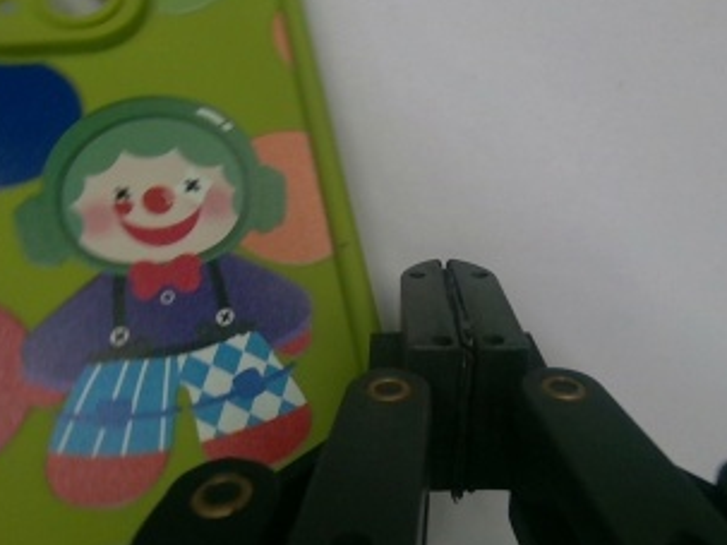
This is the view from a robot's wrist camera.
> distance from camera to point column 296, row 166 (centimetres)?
roughly 10 cm
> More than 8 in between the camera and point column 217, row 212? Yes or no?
no
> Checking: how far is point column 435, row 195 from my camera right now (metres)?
roughly 0.13 m
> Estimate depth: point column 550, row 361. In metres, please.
roughly 0.12 m
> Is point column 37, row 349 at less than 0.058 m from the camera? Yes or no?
no
